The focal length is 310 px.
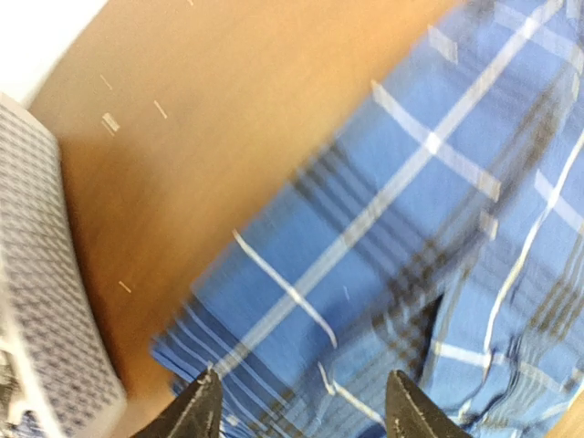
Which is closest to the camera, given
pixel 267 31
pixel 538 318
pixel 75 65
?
pixel 538 318

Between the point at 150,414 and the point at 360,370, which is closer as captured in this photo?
the point at 360,370

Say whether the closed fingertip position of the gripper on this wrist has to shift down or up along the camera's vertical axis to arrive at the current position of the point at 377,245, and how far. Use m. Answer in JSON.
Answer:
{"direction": "up", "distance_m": 0.043}

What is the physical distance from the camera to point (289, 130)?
7.88 inches

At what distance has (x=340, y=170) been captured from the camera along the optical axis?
0.181m

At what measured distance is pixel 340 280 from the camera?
182 mm

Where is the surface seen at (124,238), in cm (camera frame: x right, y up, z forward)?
(-13.9, -0.8, 21.7)

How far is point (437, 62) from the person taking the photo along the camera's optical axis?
174 millimetres

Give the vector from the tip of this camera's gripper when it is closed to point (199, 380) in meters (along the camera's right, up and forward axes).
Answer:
(-0.031, 0.007, -0.011)

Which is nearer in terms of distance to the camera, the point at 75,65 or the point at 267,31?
the point at 267,31

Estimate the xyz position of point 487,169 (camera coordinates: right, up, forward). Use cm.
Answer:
(11.5, 3.6, 16.2)

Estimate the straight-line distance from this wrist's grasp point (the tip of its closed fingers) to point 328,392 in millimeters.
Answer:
102

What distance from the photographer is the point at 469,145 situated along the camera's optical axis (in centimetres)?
16.9

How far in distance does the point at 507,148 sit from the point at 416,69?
0.078 meters

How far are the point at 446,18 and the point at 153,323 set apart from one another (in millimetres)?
323

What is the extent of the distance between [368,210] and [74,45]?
0.365 metres

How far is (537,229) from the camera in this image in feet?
0.527

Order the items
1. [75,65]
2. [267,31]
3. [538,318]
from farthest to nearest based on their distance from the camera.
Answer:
[75,65]
[267,31]
[538,318]

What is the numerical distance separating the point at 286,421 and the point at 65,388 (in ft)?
0.491

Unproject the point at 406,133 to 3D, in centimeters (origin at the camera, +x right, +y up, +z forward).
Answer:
(6.6, 5.8, 17.6)

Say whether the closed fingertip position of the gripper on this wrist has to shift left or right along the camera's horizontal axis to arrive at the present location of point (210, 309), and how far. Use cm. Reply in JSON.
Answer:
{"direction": "left", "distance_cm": 5.5}

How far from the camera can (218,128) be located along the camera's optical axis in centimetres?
20.8

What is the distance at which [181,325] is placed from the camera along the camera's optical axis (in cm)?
17.7

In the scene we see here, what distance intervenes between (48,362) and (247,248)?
0.505 ft

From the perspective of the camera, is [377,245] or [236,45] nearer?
[377,245]

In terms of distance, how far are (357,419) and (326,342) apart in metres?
0.065

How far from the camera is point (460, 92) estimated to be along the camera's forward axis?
172 millimetres
